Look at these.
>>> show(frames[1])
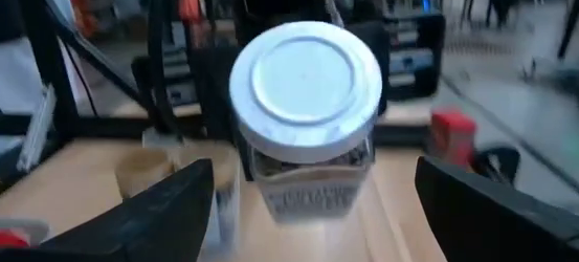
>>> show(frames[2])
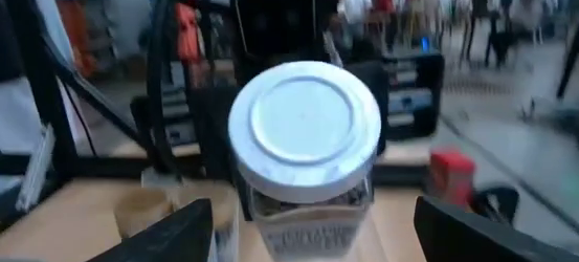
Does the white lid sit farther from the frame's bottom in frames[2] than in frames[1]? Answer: no
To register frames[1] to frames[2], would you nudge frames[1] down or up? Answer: down
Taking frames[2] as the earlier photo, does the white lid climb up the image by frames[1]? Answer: yes
